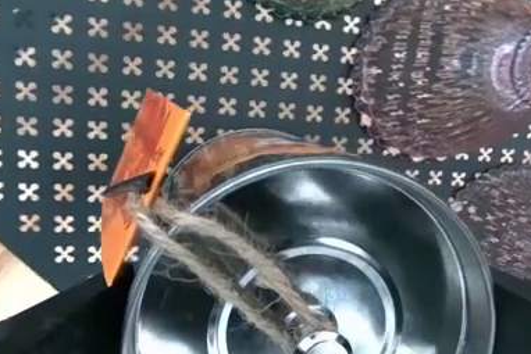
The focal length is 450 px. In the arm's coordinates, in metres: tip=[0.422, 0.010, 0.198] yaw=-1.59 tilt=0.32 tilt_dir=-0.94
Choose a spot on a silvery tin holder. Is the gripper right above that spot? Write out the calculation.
Silvery tin holder: at (373, 245)
Spot straight below the gripper: (302, 286)
Gap right in the picture ~ 0.009 m
Gap up in the picture ~ 0.014 m
Picture right, in the arm's axes = (cos(yaw), sin(yaw)) = (cos(-1.59), sin(-1.59)) = (-0.019, -1.000)
Picture up, in the arm's axes = (-sin(yaw), cos(yaw)) = (1.000, -0.019)
Move = gap right * picture right + gap up * picture up = 0.009 * (-0.019, -1.000) + 0.014 * (1.000, -0.019) = (0.014, -0.009) m
Target = tip + move = (0.422, 0.010) + (0.014, -0.009) = (0.436, 0.001) m
Length of the move = sqrt(0.014**2 + (-0.009)**2) = 0.017 m
Lined up (within 0.02 m)? 0.017 < 0.02, so yes
